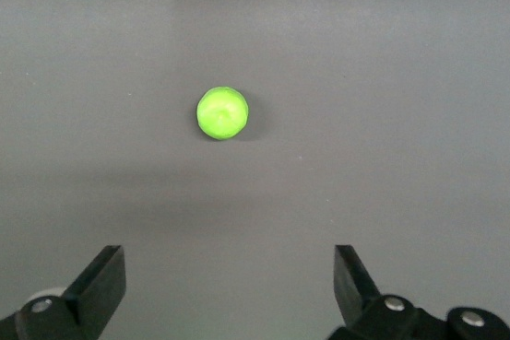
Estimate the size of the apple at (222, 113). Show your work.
Real span ≈ 7.6 cm
Edge pixels: (222, 87), (222, 139)
Span in pixels = 139 - 87 = 52 px
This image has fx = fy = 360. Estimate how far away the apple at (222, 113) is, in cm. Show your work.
Depth = focal length * real span / span in pixels = 360 * 7.6 / 52 = 52.6 cm
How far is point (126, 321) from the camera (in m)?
0.646
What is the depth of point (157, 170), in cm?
59.3
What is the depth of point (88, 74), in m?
0.564
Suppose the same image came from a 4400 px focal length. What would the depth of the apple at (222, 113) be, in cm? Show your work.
Depth = focal length * real span / span in pixels = 4400 * 7.6 / 52 = 643.1 cm
